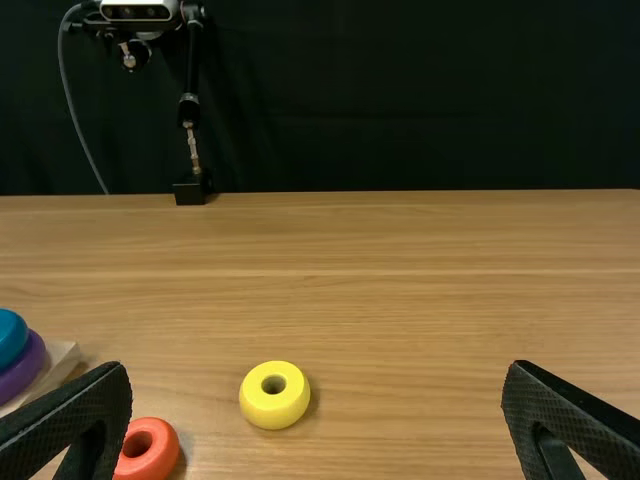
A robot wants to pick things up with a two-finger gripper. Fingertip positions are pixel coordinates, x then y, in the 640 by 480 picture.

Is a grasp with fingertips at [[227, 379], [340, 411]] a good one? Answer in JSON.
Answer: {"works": true}

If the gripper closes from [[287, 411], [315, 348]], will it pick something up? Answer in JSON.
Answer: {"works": false, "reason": "finger_hits_object"}

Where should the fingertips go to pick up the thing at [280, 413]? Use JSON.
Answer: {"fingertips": [[226, 411], [325, 393]]}

